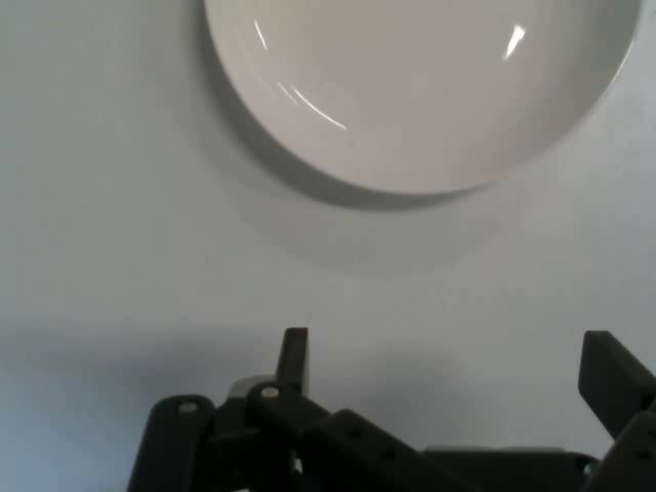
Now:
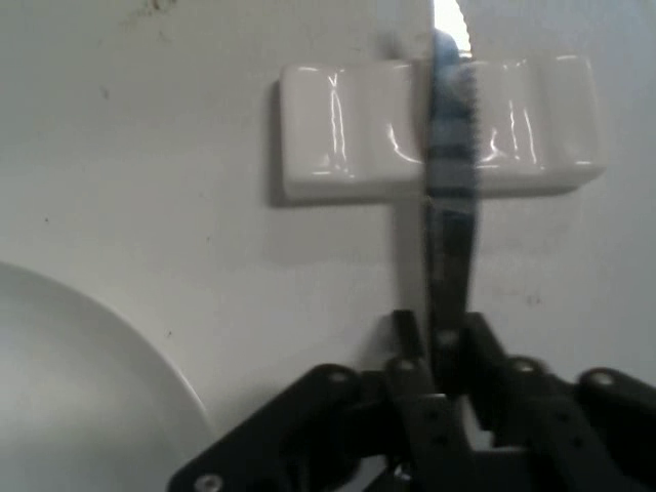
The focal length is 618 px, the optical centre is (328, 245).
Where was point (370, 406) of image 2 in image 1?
moved
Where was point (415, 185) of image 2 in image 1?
out of view
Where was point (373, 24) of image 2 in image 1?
out of view
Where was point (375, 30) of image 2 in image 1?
out of view
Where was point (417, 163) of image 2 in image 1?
out of view
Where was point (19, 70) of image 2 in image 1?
out of view
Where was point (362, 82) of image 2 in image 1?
out of view
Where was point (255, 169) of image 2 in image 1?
out of view
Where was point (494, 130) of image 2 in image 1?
out of view
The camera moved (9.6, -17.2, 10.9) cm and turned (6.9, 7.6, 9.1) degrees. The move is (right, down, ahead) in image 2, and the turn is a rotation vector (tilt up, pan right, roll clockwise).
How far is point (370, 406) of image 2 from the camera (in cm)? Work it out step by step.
Match in image 1: it moved, so can't triangulate
Estimated depth ≈ 13.3 cm
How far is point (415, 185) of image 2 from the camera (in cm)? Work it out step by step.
Match in image 1: out of view, so can't triangulate
Estimated depth ≈ 19.7 cm
